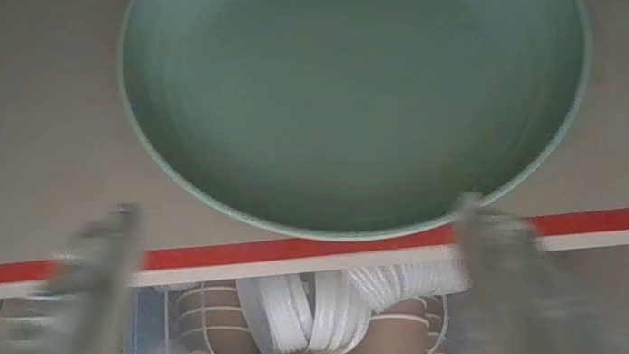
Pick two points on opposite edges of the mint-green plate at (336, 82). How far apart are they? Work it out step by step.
Real size ≈ 19.8 cm
Endpoints: (118, 82), (587, 82)
Size in pixels = 587 − 118 = 469 px
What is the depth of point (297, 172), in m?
0.26
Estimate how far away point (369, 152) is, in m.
0.27
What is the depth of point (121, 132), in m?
0.28
